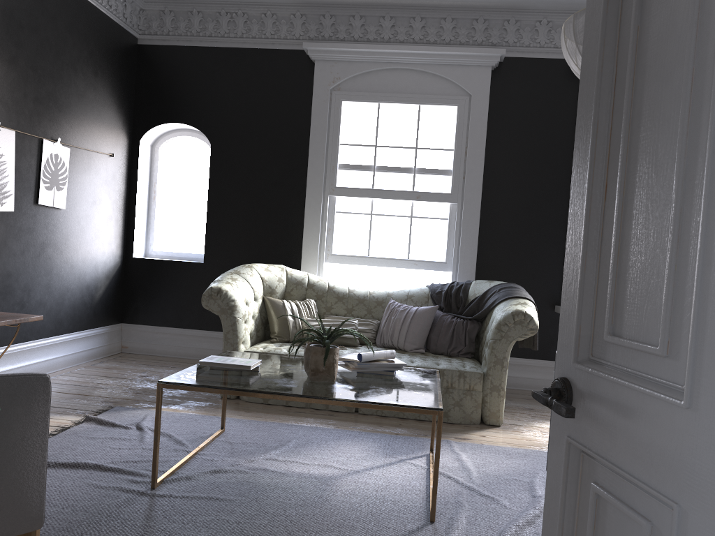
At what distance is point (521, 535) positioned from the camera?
292 cm

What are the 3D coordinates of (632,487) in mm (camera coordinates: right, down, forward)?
(516, 388, 1160)

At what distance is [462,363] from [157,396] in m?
2.74

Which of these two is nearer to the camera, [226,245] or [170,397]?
[170,397]

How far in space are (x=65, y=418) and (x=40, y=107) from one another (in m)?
2.73

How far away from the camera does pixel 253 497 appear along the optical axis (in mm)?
3158

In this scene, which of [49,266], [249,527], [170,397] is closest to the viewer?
[249,527]

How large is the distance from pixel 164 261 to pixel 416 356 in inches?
127

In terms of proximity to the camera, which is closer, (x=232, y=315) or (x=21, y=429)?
(x=21, y=429)

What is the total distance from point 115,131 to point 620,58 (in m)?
6.24

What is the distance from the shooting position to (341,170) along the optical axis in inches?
260

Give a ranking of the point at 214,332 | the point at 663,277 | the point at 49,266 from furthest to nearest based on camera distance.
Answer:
1. the point at 214,332
2. the point at 49,266
3. the point at 663,277

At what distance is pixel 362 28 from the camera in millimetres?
6580

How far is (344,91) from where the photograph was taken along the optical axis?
655cm

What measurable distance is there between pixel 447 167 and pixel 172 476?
4.31 metres

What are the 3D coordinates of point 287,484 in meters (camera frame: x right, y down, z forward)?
(-0.38, 1.11, 3.36)

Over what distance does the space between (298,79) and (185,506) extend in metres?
4.96

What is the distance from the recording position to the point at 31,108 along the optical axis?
5.20 meters

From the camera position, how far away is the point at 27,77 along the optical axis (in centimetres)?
512

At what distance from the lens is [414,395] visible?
3.24 meters

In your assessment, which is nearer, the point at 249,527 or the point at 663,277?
the point at 663,277

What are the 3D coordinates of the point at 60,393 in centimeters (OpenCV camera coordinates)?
(-239, 91, 498)

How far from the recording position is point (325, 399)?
306cm
